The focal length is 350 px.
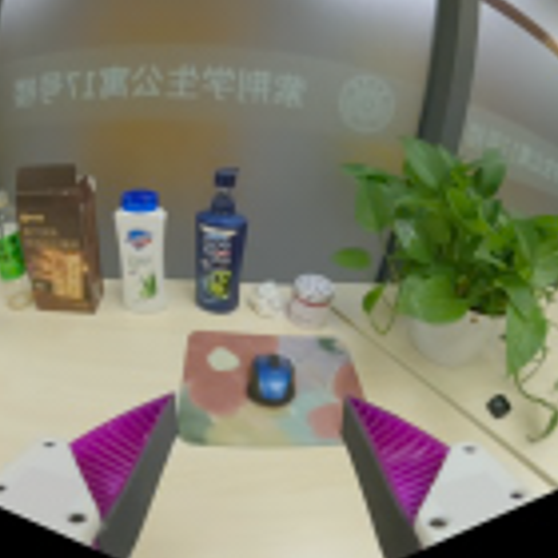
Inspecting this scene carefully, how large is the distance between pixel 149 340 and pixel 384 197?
422mm

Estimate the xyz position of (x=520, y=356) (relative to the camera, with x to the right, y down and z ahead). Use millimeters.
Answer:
(283, 92, 327)

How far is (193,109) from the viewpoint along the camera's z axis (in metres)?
0.58

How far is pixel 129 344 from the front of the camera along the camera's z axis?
0.49 metres

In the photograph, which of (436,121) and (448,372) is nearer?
(448,372)

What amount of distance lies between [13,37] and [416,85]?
0.85m

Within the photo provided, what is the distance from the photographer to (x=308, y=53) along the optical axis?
21.60 inches

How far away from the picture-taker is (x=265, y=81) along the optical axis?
571 millimetres

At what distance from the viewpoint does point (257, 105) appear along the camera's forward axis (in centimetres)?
59.4

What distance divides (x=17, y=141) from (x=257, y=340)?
2.082ft

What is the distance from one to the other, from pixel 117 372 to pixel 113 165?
406mm

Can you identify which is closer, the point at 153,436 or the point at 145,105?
the point at 153,436

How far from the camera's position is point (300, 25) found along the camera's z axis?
516mm

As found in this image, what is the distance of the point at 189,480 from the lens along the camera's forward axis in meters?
0.33

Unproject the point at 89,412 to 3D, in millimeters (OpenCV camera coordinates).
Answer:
(-239, 173, 375)

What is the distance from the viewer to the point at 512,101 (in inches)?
24.67

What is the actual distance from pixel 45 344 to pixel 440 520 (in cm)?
56.0

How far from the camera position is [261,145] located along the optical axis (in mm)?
638

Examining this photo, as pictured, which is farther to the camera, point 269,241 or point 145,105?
point 269,241

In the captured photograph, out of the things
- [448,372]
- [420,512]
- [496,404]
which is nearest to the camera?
[420,512]

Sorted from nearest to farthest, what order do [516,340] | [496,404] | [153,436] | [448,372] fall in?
1. [153,436]
2. [516,340]
3. [496,404]
4. [448,372]

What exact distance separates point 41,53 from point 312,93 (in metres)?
0.55

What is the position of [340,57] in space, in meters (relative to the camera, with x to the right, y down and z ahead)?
(0.123, -0.418, 0.559)
